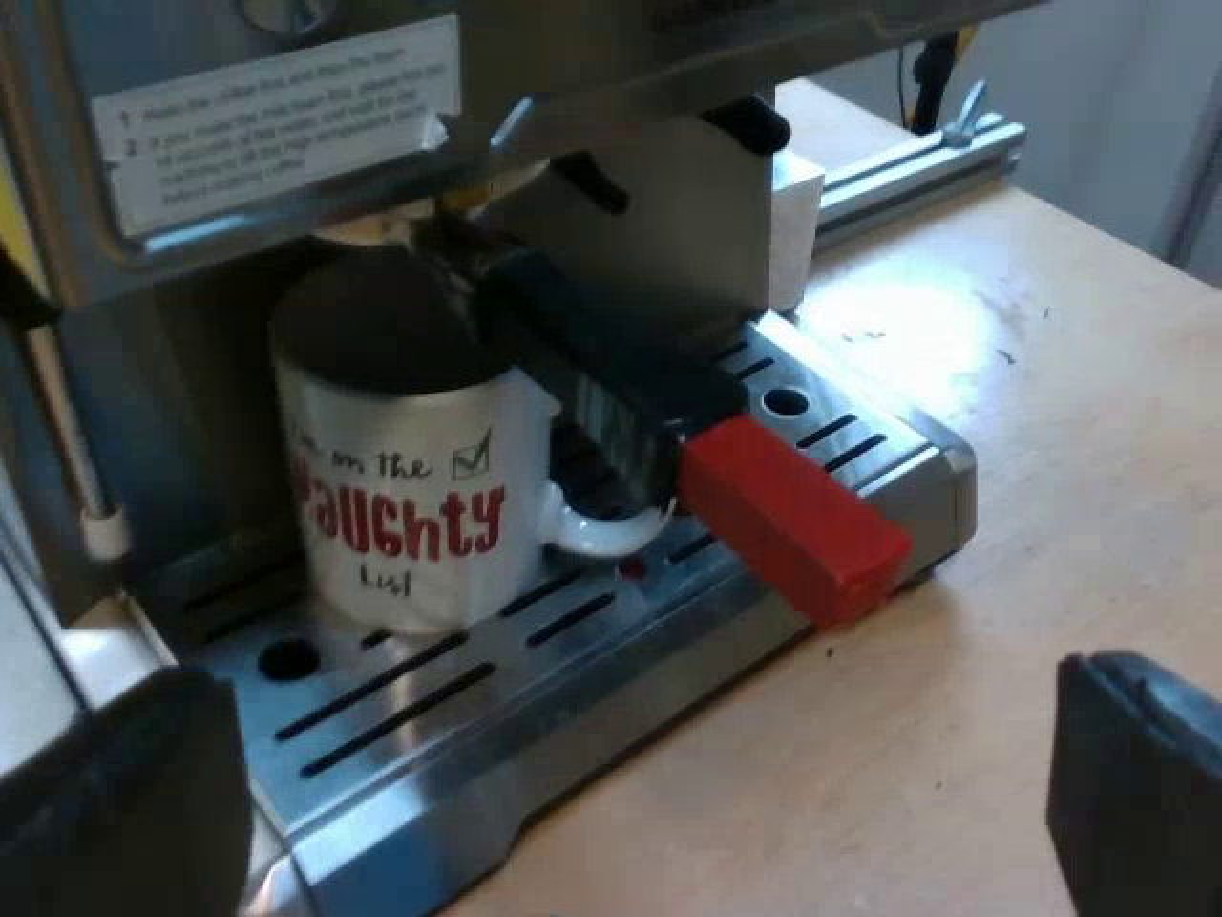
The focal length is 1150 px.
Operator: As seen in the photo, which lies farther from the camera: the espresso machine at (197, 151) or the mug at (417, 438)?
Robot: The mug, I'd say.
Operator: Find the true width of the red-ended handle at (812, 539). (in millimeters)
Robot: 23 millimeters
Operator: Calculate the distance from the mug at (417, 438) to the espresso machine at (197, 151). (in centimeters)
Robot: Looks like 12.7 centimeters.
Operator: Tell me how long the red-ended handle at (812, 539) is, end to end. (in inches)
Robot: About 1.9 inches.
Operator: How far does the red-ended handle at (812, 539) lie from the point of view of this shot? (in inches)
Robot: About 8.5 inches from the camera.
